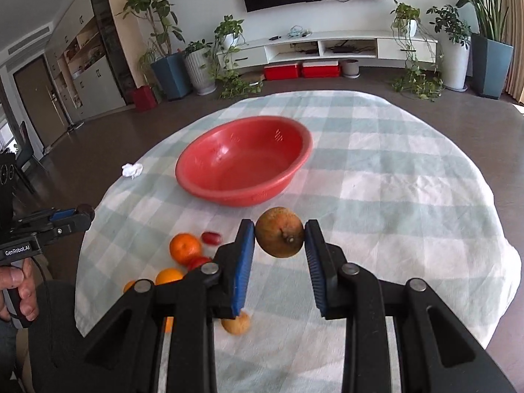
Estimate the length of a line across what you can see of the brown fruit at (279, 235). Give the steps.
Actual size ≈ 2.9 cm
Edge pixels: (279, 206), (279, 258)
Size in the image = 258 - 206 = 52 px
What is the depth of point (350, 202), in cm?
27.8
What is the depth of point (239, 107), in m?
0.579
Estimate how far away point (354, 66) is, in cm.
185.1
